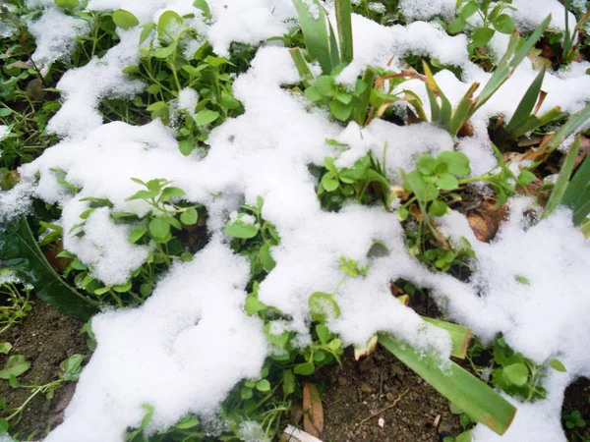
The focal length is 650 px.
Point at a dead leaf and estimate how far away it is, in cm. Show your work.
Location: (312, 411)
Edges: (309, 383), (315, 436)
Apparent size = sqrt((315 - 309)^2 + (436 - 383)^2) = 53 px
Actual size ≈ 4.3 cm
Distance = focal length * actual size / apparent size = 650 * 4.3 / 53 = 52.7 cm
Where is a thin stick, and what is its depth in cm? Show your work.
Location: (383, 409)
Edges: (357, 425), (409, 390)
Apparent size = sqrt((409 - 357)^2 + (425 - 390)^2) = 63 px
Actual size ≈ 5.1 cm
Distance = focal length * actual size / apparent size = 650 * 5.1 / 63 = 52.6 cm
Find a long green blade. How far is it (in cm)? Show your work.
Location: (456, 386)
Edges: (379, 335), (511, 421)
Apparent size = sqrt((511 - 379)^2 + (421 - 335)^2) = 158 px
Actual size ≈ 11.6 cm
Distance = focal length * actual size / apparent size = 650 * 11.6 / 158 = 47.7 cm
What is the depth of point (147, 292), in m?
0.565
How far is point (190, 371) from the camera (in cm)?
51.6
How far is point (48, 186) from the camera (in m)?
0.610
